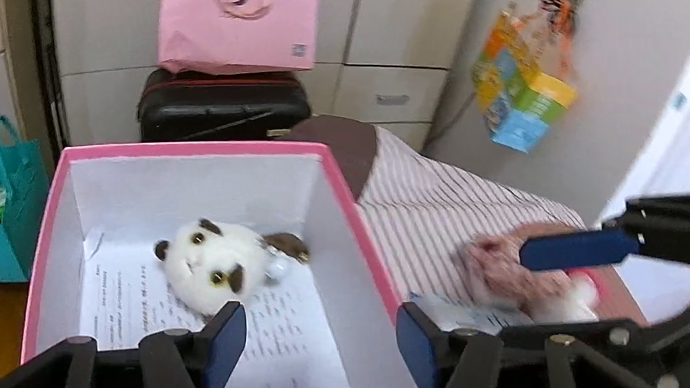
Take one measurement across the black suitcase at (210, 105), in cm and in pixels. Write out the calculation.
True size ~ 34.4 cm
Endpoints: (138, 105), (308, 105)
Size in the image = 308 - 138 = 170 px
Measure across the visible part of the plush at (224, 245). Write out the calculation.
True size ~ 6.0 cm
Endpoints: (207, 219), (255, 293)
Size in the image = sqrt((255 - 207)**2 + (293 - 219)**2) = 88 px
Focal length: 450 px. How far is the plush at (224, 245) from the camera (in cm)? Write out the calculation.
Depth = focal length * true size / size in the image = 450 * 6.0 / 88 = 30.7 cm
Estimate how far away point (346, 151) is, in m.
0.58
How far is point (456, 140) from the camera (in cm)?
128.3
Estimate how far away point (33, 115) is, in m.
1.04
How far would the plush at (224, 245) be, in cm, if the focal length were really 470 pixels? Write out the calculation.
Depth = focal length * true size / size in the image = 470 * 6.0 / 88 = 32.0 cm
